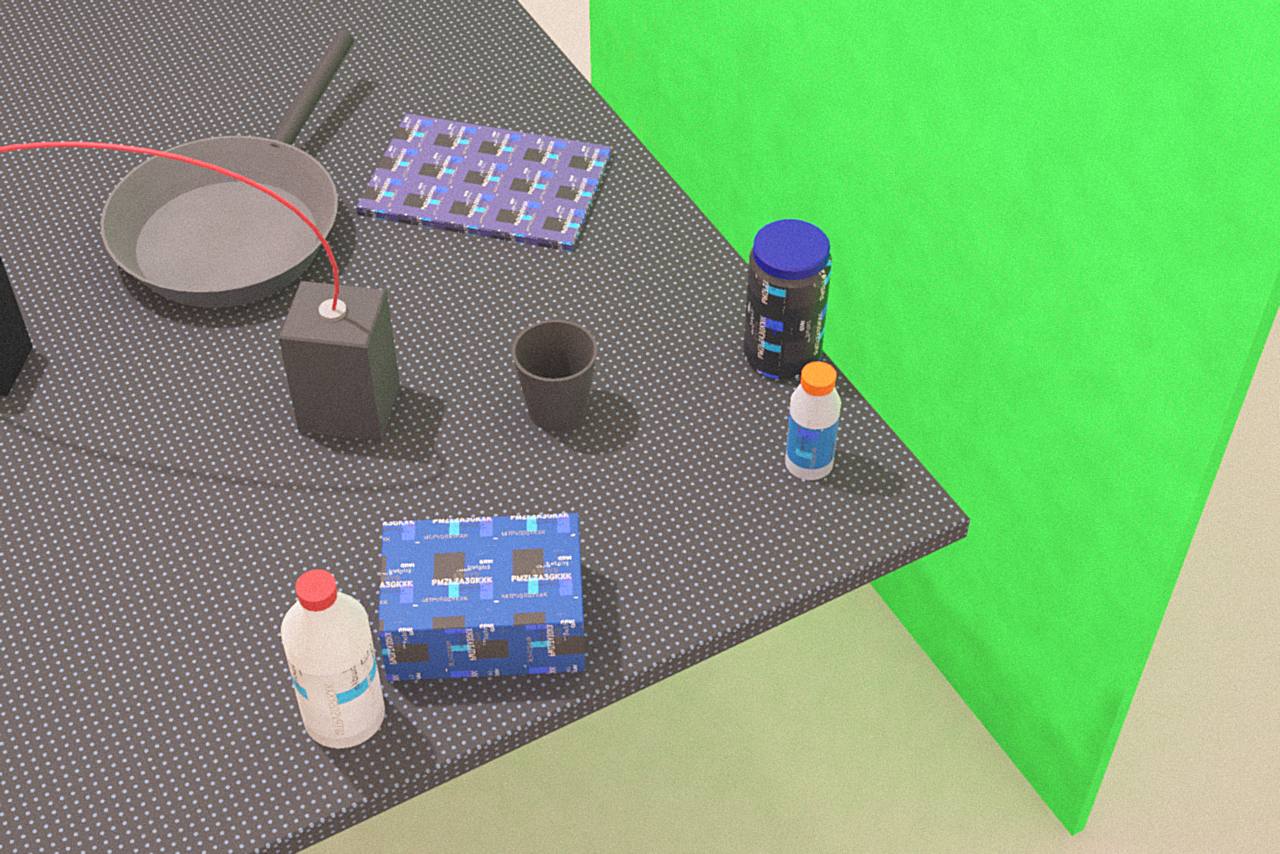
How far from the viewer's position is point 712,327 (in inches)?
70.77

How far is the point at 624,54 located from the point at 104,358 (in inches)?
45.93

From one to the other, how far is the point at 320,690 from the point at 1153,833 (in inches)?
53.36

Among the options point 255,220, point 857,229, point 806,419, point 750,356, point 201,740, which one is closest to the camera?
point 201,740

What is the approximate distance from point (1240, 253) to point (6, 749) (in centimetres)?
115.3

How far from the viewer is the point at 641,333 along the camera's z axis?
1792 mm

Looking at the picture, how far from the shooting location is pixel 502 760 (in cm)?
242.3

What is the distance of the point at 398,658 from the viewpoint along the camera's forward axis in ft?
4.901

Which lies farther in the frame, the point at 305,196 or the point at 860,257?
the point at 860,257

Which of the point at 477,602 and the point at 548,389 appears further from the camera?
the point at 548,389

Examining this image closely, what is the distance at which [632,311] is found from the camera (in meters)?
1.813

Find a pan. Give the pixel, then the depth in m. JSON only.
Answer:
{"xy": [222, 217], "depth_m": 1.899}

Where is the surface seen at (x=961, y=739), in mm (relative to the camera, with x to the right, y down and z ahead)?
(437, 424, 2446)

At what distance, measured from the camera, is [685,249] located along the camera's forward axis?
1.873m

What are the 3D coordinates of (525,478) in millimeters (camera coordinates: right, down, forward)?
(-106, 48, 1666)

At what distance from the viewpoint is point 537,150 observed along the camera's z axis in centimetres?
196.2

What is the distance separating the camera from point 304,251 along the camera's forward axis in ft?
6.117

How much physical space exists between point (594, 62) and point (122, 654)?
60.43 inches

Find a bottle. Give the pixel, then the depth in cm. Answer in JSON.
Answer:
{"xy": [813, 423], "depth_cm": 160.8}
